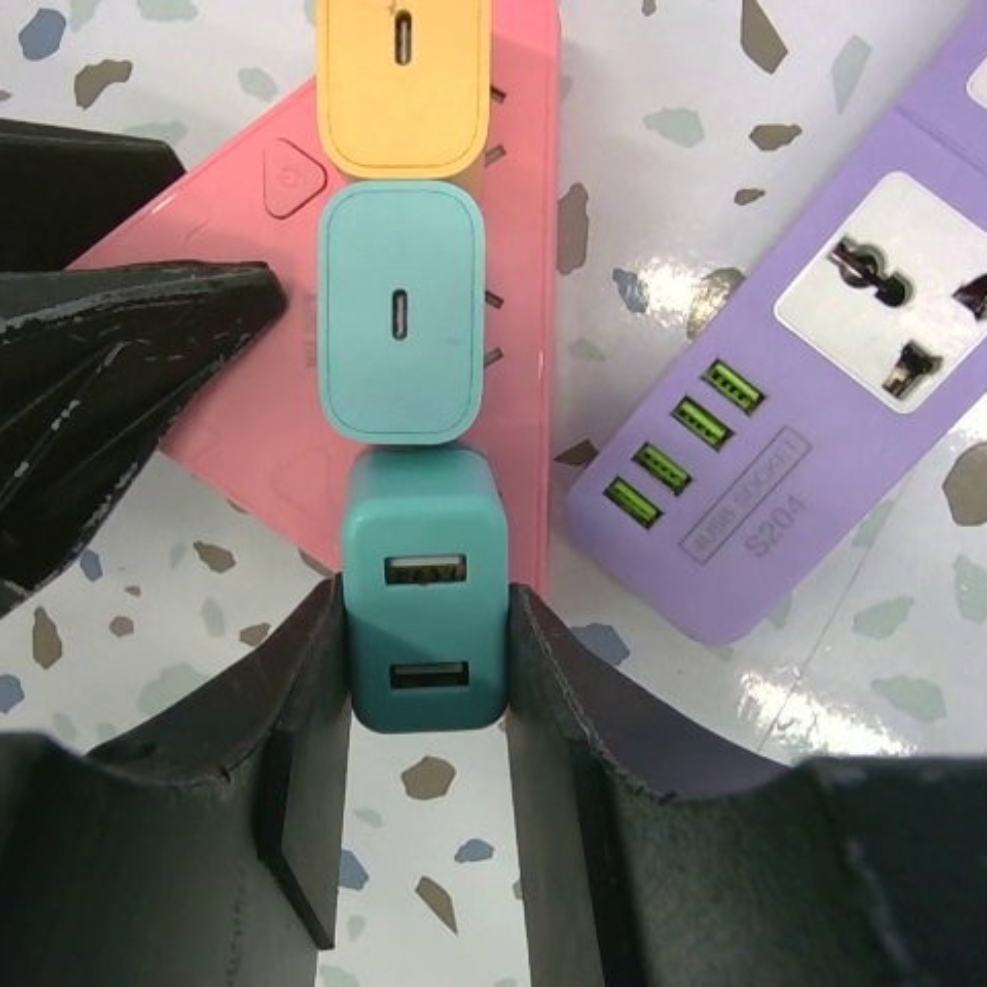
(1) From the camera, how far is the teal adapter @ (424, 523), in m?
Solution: 0.122
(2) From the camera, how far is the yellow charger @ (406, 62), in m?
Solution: 0.126
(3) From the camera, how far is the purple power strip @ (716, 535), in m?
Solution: 0.168
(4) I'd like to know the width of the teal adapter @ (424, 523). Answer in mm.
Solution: 25
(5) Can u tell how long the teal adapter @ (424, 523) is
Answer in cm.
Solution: 4.6
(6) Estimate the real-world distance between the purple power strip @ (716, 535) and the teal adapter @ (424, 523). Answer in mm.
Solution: 75
